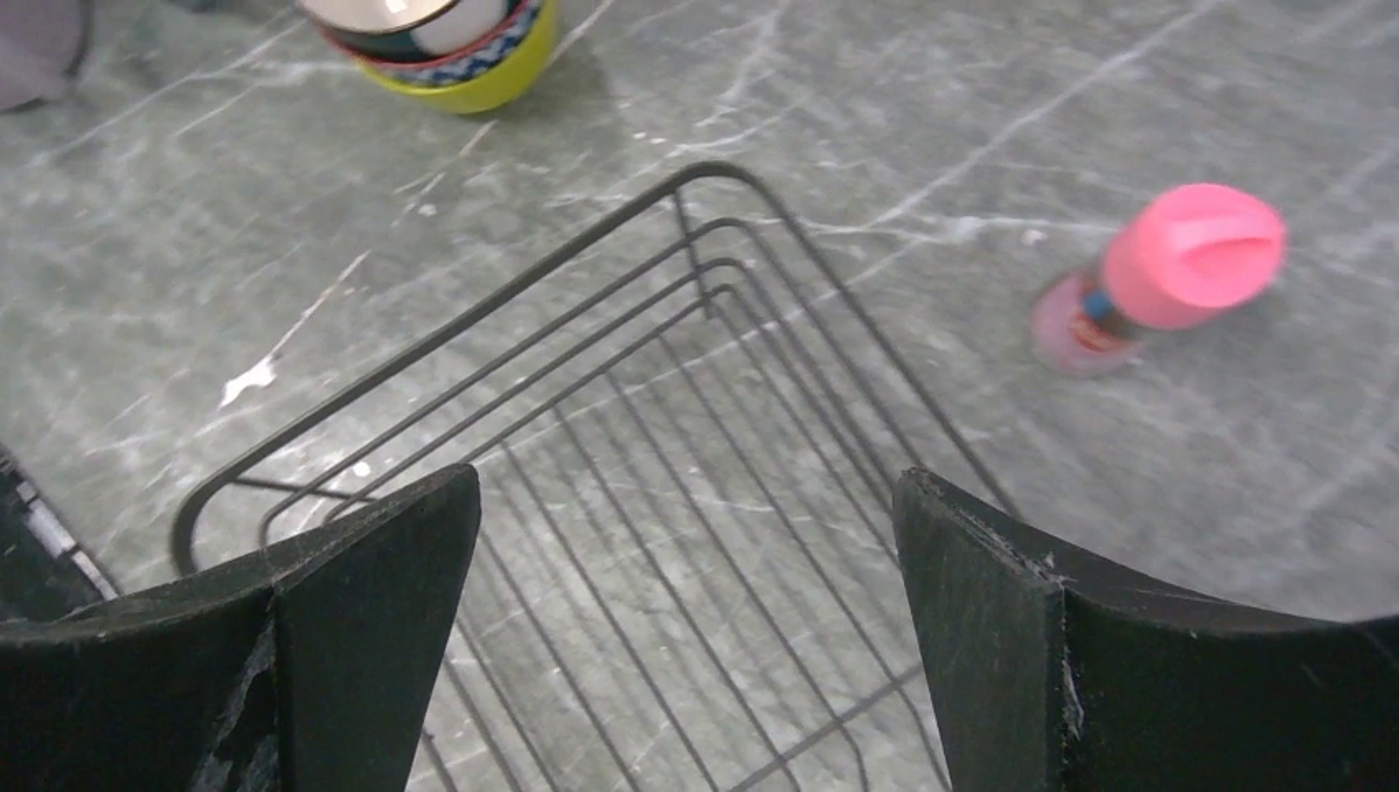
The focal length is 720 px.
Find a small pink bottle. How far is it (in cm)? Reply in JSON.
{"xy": [1191, 259], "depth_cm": 22.0}
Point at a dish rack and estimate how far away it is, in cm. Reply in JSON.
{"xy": [687, 413], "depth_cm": 35.7}
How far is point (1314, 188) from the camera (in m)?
0.345
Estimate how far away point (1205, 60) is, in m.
0.359
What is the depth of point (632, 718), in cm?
33.7
